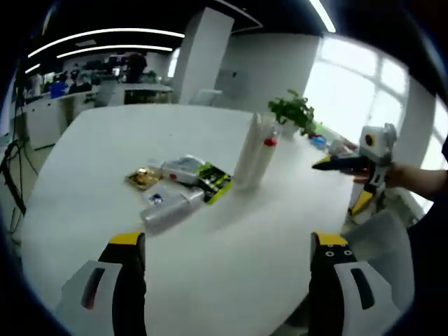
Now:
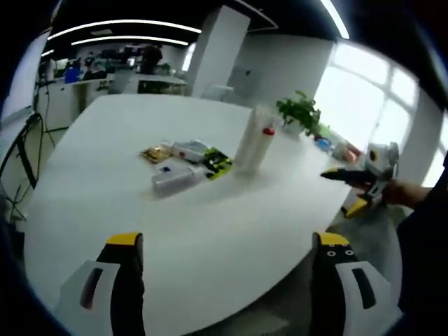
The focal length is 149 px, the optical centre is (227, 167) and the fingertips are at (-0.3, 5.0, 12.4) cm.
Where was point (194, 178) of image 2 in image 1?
[190, 206]
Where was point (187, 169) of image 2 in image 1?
[181, 196]
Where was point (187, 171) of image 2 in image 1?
[181, 200]
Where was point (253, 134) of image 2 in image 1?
[254, 146]
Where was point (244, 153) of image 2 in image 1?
[245, 169]
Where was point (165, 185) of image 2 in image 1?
[157, 220]
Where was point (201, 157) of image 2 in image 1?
[195, 177]
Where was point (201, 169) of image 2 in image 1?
[197, 195]
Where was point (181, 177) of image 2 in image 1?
[174, 208]
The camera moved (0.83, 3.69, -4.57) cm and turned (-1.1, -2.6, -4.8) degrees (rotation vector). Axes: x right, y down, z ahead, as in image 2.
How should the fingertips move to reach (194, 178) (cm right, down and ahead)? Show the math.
In image 1: (190, 206)
Lens distortion: small
With the camera's turn undone = (190, 206) rotated by (1.1, 2.6, 4.8) degrees = (194, 200)
Disparity in y = 200 - 178 = 22 px
Pixels from centre = 200 - 167 = 33 px
Depth = (focal length * move down - pixels from centre * move ahead) / disparity = (149 * 3.69 - 33 * (-4.57)) / 22 = (549.81 - (-150.81)) / 22 = 700.62 / 22 = 31.8 cm
Right of the camera = (x - centre x) * depth / focal length = (194 - 227) * 31.8 / 149 = -7.0 cm
Down from the camera = (y - centre y) * depth / focal length = (178 - 167) * 31.8 / 149 = 2.3 cm
From the fingertips = (right, down, depth) - fingertips = (-7.0, 2.3, 31.8) - (-0.3, 5.0, 12.4) = (-6.7, -2.7, 19.4) cm
Between the fingers? no
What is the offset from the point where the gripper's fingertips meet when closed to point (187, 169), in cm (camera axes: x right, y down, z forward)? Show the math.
In image 1: (181, 196)
Lens distortion: too large to triangulate
Depth ~ 30.1 cm
Right of the camera ~ -8.2 cm
Down from the camera ~ 0.3 cm
From the fingertips = (right, down, depth) - fingertips = (-8.2, 0.3, 30.1) - (-0.3, 5.0, 12.4) = (-7.9, -4.7, 17.7) cm
Between the fingers? no
